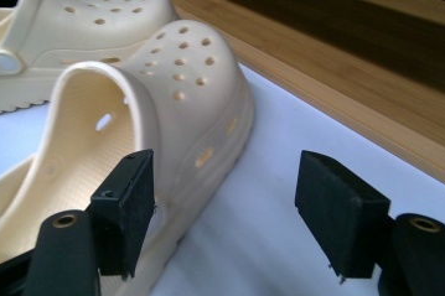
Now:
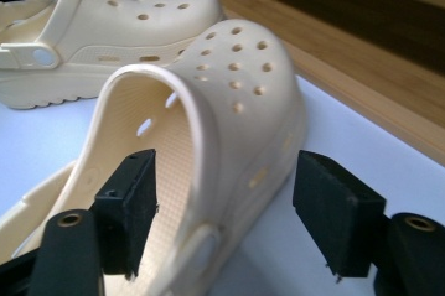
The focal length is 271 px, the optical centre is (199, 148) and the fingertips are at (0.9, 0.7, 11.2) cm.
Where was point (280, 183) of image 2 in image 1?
[230, 165]
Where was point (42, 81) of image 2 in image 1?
[7, 86]
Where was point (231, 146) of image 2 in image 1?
[172, 129]
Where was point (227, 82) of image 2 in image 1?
[171, 75]
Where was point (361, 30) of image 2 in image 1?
[304, 25]
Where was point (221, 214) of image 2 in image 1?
[168, 190]
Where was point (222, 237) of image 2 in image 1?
[171, 213]
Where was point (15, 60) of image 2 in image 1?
out of view
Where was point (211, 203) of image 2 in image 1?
[155, 180]
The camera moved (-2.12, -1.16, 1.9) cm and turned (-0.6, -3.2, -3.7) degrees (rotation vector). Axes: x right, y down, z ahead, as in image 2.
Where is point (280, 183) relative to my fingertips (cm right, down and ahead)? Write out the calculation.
Same point in image 1: (230, 165)
Lens distortion: small
Without the rotation = (230, 165) rotated by (0.6, 3.2, 3.7) degrees = (244, 165)
Parallax in x = 244 - 280 = -36 px
Pixels from centre = 244 - 199 = 45 px
Depth = (focal length * move right - pixels from centre * move ahead) / parallax = (271 * (-2.12) - 45 * 1.9) / (-36) = (-574.52 - 85.5) / (-36) = -660.02 / (-36) = 18.3 cm
Right of the camera = (x - centre x) * depth / focal length = (280 - 199) * 18.3 / 271 = 5.5 cm
Down from the camera = (y - centre y) * depth / focal length = (183 - 148) * 18.3 / 271 = 2.4 cm
From the fingertips = (right, down, depth) - fingertips = (5.5, 2.4, 18.3) - (0.9, 0.7, 11.2) = (4.6, 1.7, 7.1) cm
Would closing now pinch that exact spot? no
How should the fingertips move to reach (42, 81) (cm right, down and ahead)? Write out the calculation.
Same point in image 1: (7, 86)
Lens distortion: small
Without the rotation = (7, 86) rotated by (0.6, 3.2, 3.7) degrees = (33, 74)
Parallax in x = 33 - 42 = -9 px, too small to triangulate
Depth by eye ~ 26.0 cm
Right of the camera ~ -15.2 cm
Down from the camera ~ -6.5 cm
From the fingertips = (right, down, depth) - fingertips = (-15.2, -6.5, 26.0) - (0.9, 0.7, 11.2) = (-16.1, -7.2, 14.8) cm
Would closing now pinch that exact spot? no
